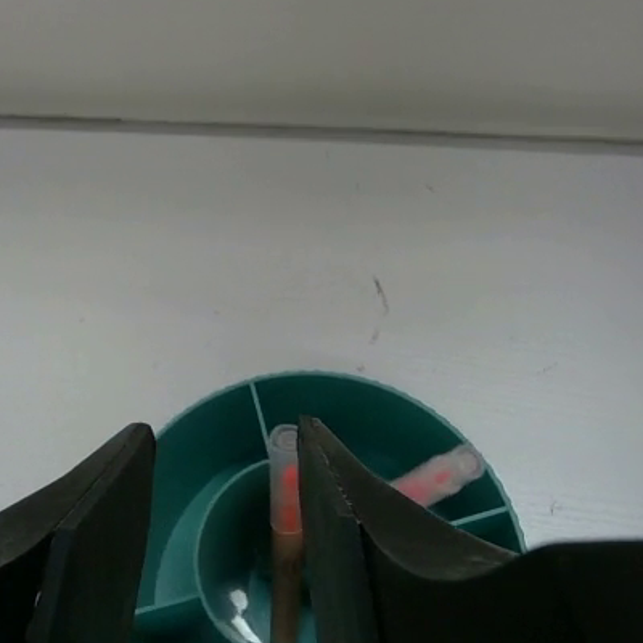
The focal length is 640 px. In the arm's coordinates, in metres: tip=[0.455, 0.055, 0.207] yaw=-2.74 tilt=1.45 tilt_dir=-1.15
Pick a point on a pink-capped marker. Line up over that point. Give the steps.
Pink-capped marker: pixel (439, 478)
Spot straight below the gripper: (272, 538)
Gap right in the image ≈ 0.060 m
Gap up in the image ≈ 0.018 m
Image right, in the arm's axes = (cos(yaw), sin(yaw)) = (cos(-2.74), sin(-2.74)) = (-0.920, -0.391)
Image up, in the arm's axes = (-sin(yaw), cos(yaw)) = (0.391, -0.920)
Move = gap right * image right + gap up * image up = 0.060 * (-0.920, -0.391) + 0.018 * (0.391, -0.920) = (-0.048, -0.040) m
New position = tip + move = (0.455, 0.055) + (-0.048, -0.040) = (0.407, 0.015) m
Distance to move = sqrt((-0.048)^2 + (-0.040)^2) = 0.062 m
Lined up before the move (within 0.02 m)? 0.062 >= 0.02, so no
